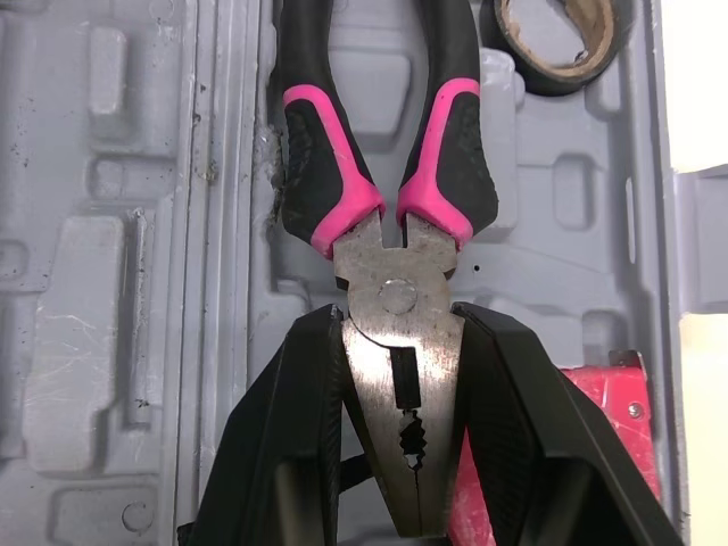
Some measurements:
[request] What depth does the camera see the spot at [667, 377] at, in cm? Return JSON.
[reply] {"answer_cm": 12}
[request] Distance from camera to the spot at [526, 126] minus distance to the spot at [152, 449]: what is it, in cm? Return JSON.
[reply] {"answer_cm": 2}
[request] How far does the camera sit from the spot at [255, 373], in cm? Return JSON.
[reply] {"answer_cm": 11}
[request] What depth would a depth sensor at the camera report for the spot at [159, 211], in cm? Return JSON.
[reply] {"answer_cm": 11}
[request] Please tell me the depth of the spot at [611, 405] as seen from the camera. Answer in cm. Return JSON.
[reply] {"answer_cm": 11}
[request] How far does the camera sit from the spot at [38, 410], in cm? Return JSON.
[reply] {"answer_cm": 10}
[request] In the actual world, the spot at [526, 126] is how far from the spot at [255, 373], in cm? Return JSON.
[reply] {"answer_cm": 10}
